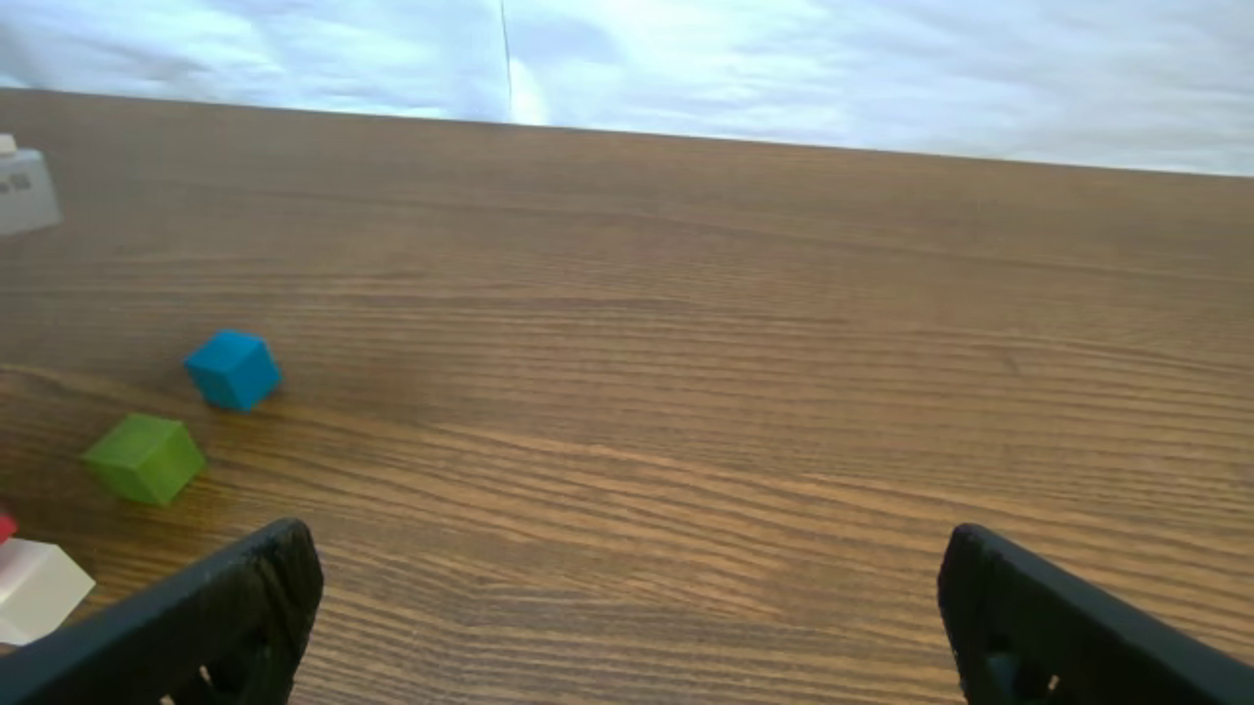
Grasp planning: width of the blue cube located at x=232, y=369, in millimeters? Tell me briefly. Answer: roughly 37 mm
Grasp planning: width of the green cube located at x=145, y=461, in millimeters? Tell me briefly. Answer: roughly 39 mm
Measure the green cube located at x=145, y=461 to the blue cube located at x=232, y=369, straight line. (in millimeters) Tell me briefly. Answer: Just about 58 mm.
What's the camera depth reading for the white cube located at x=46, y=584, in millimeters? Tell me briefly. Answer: 224 mm.
